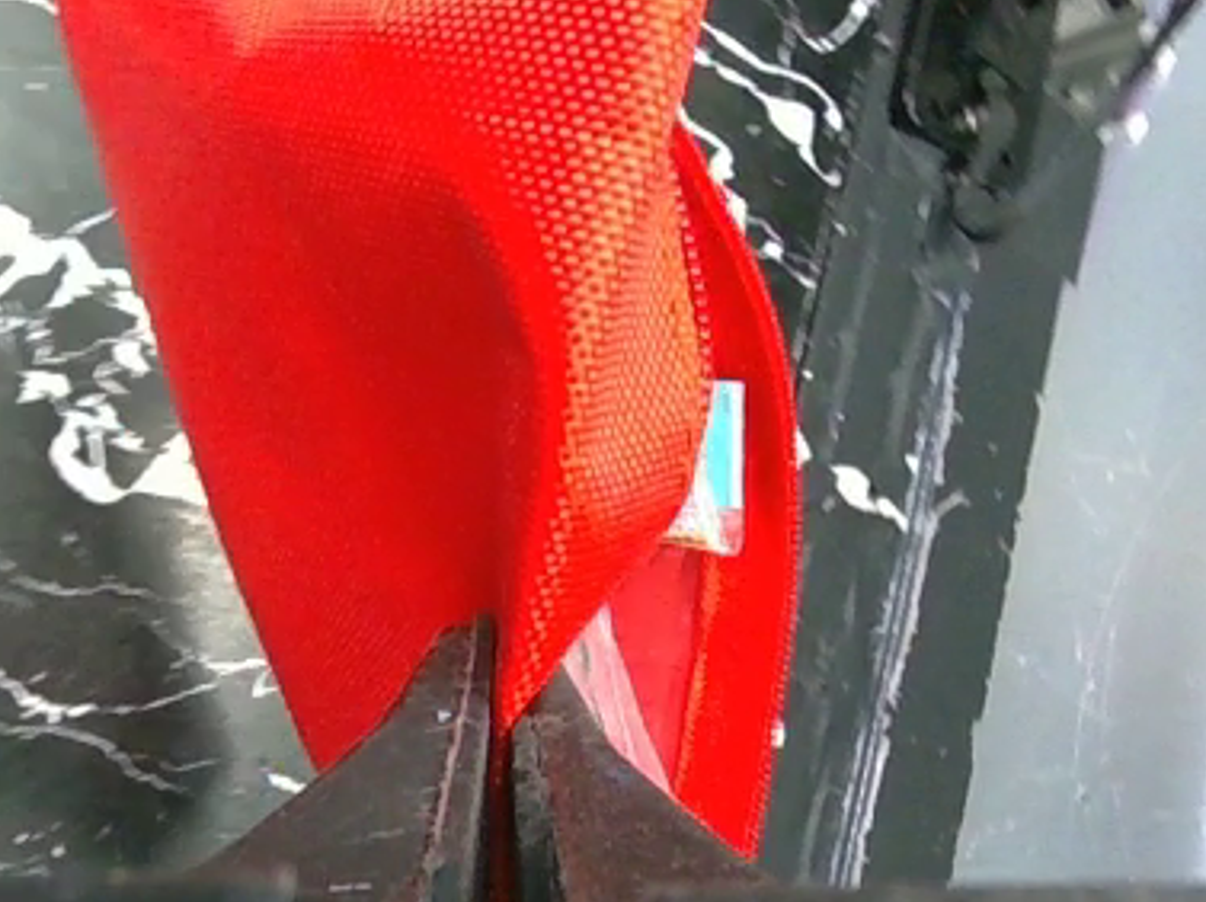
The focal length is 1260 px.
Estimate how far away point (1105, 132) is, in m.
0.511
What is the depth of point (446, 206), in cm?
11.1
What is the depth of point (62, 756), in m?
0.294
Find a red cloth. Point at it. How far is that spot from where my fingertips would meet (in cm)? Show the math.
Where the fingertips would meet: pixel (501, 674), depth ≈ 14.9 cm
Red cloth: pixel (452, 283), depth ≈ 11.5 cm
Forward = object depth - fingertip depth = 11.5 - 14.9 = -3.4 cm
Right of the fingertips ≈ -0.4 cm
Down from the fingertips ≈ -4.0 cm
Distance = √(forward² + right² + down²) = √((-3.4)² + (-0.4)² + (-4.0)²) = 5.3 cm
